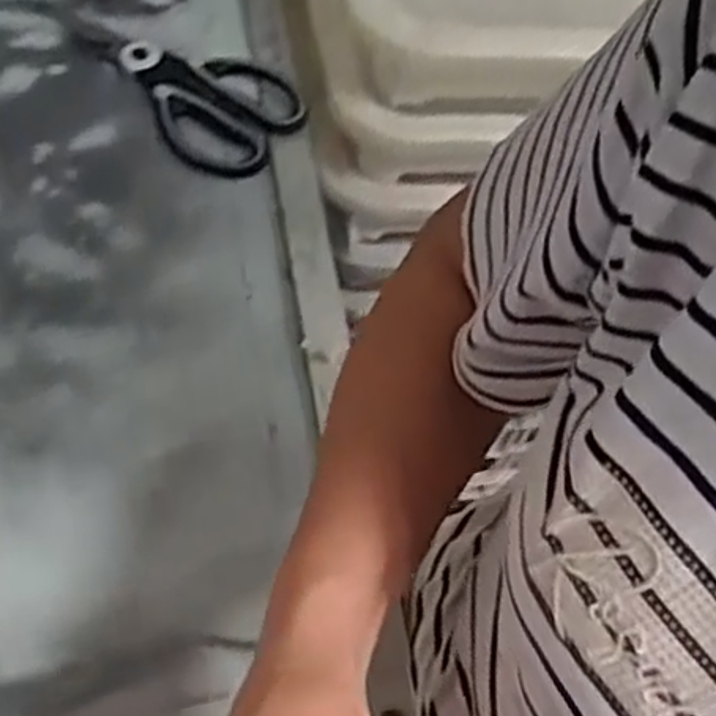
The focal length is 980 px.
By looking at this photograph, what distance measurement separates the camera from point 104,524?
0.464 meters

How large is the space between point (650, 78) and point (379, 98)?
1.183 ft

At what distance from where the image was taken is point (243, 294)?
1.851 feet

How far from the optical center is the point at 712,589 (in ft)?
0.847

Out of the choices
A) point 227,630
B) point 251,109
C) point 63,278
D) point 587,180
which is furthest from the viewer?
point 251,109

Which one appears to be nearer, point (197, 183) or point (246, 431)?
point (246, 431)

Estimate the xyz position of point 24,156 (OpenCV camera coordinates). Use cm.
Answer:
(-20.1, -12.0, 59.2)

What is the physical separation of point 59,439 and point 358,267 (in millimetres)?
317

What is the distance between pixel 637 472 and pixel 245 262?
13.90 inches

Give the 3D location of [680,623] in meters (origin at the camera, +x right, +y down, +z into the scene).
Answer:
(0.084, 0.070, 0.263)

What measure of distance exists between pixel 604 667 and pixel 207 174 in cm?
42.0

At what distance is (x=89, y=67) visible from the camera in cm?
63.8

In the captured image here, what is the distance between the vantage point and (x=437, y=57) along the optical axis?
0.574m

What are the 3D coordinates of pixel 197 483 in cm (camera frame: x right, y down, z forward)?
(-8.1, 6.3, 48.7)

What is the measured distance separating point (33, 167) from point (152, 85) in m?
0.093

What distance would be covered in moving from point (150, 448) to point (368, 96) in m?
0.260

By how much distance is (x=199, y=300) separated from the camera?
56.2 cm

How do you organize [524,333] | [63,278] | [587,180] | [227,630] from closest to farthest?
1. [587,180]
2. [524,333]
3. [227,630]
4. [63,278]

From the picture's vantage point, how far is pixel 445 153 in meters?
0.649

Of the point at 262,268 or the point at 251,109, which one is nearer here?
the point at 262,268

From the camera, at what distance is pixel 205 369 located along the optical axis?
52.7cm

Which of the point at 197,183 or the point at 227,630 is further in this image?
the point at 197,183

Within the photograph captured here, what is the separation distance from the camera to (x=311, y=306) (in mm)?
561
